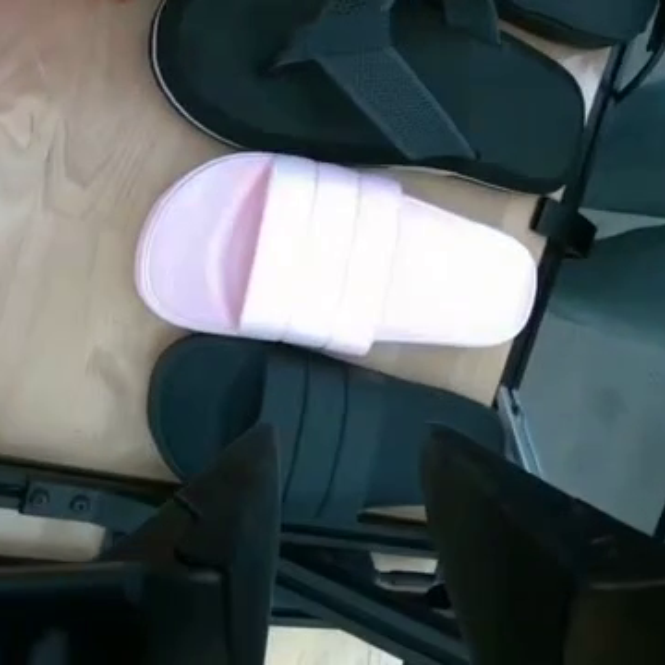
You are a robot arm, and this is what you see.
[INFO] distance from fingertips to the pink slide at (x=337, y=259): 8.0 in
